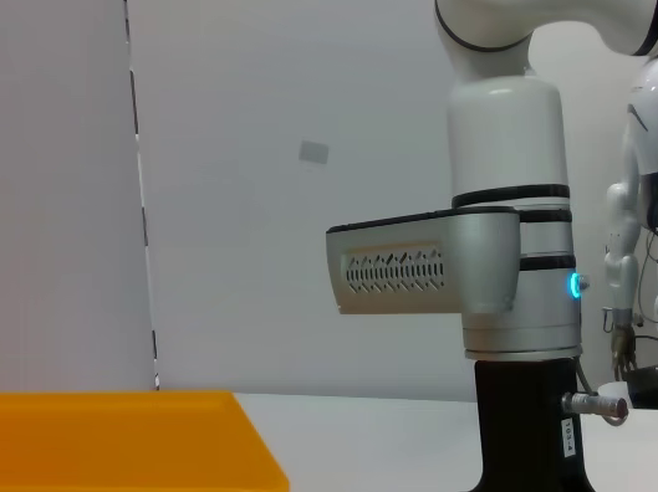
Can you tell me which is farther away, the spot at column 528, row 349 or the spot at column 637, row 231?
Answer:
spot at column 637, row 231
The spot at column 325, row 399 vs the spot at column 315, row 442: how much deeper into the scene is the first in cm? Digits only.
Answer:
11.2
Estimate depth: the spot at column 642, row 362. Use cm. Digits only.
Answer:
231.8
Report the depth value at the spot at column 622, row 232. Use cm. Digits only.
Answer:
226.4
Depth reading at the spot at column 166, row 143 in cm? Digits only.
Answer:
81.1
